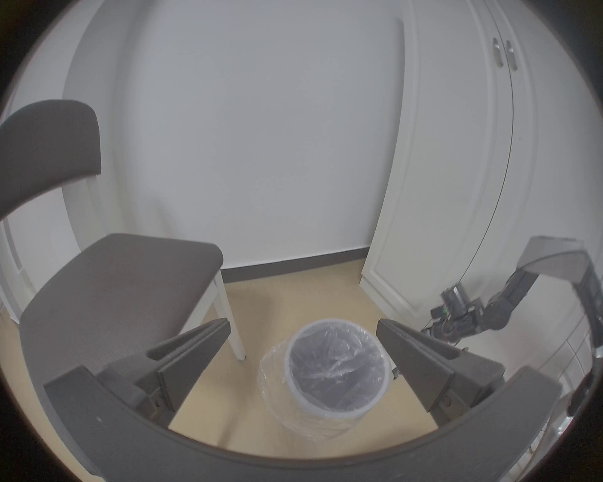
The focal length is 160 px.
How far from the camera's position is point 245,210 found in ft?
2.113

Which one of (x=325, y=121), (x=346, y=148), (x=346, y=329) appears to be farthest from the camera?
(x=346, y=148)

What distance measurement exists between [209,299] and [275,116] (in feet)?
2.041

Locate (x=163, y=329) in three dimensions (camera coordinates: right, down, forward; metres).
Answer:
(-0.146, 0.095, 0.125)

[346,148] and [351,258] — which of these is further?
[351,258]

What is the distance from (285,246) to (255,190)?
0.312 m

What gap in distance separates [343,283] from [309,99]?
888 millimetres

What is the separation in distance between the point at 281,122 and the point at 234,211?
398 millimetres

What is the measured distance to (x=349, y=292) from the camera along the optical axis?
0.802 metres

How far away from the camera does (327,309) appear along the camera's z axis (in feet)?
2.285

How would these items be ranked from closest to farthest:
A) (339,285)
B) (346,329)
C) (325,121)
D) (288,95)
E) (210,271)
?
(210,271), (346,329), (288,95), (325,121), (339,285)

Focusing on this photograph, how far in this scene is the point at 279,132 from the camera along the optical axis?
543mm

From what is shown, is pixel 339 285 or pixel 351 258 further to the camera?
pixel 351 258

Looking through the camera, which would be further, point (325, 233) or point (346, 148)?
point (325, 233)

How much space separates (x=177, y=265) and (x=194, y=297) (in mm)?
66

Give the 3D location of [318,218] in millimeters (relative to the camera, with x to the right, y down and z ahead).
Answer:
(87, -113, 796)

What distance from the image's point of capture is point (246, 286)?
768 millimetres

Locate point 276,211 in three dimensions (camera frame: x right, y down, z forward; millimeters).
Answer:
(-109, -131, 696)

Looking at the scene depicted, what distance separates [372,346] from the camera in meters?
0.334

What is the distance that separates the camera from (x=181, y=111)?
0.377 m

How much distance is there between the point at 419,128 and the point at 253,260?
0.881 meters

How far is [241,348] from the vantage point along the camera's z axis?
430 mm

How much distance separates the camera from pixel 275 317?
0.637m
